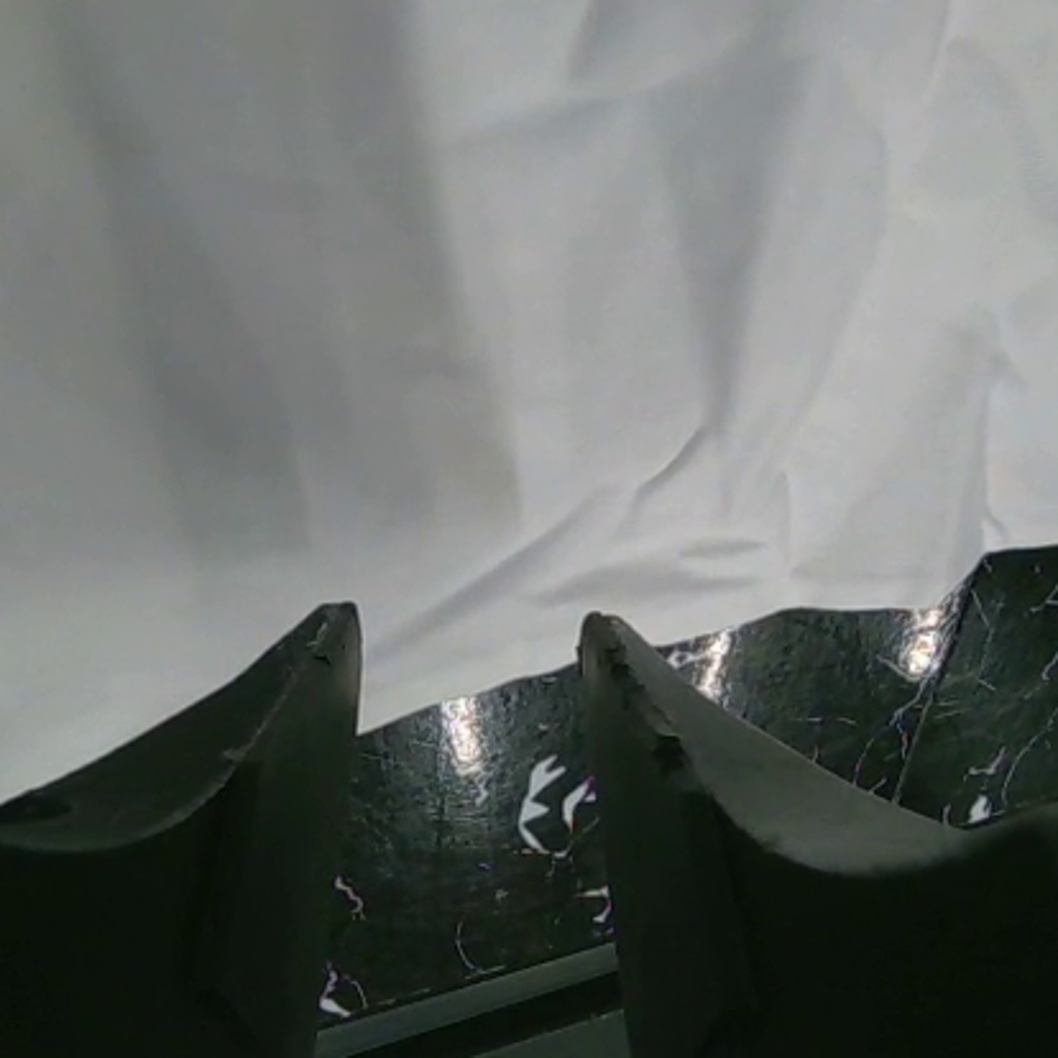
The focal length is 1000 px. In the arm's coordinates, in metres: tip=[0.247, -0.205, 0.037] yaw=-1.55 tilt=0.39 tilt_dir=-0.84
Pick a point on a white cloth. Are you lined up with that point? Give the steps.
White cloth: at (169, 269)
Where the gripper would land: (426, 534)
Error right in the picture ≈ -0.034 m
Error up in the picture ≈ 0.051 m
Picture right, in the arm's axes = (cos(yaw), sin(yaw)) = (cos(-1.55), sin(-1.55)) = (0.021, -1.000)
Picture up, in the arm's axes = (-sin(yaw), cos(yaw)) = (1.000, 0.021)
Move = error right × picture right + error up × picture up = -0.034 × (0.021, -1.000) + 0.051 × (1.000, 0.021) = (0.050, 0.035) m
New position = tip + move = (0.247, -0.205) + (0.050, 0.035) = (0.297, -0.170) m
Length of the move = √(0.050² + 0.035²) = 0.061 m
Lined up (within 0.02 m)? 0.061 ≥ 0.02, so no
